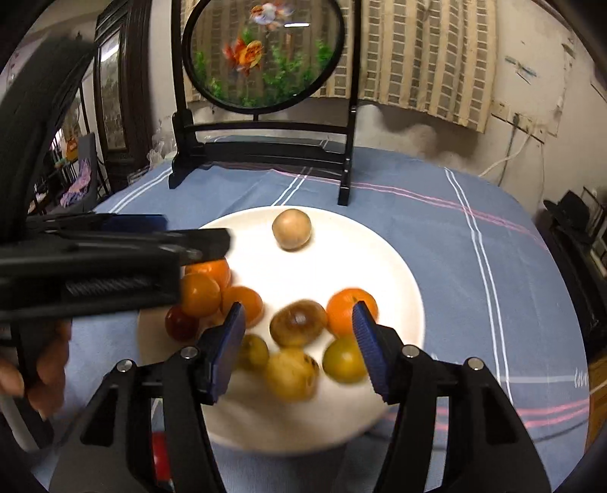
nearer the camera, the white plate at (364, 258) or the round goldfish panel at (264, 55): The white plate.
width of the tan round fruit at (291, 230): 0.04 m.
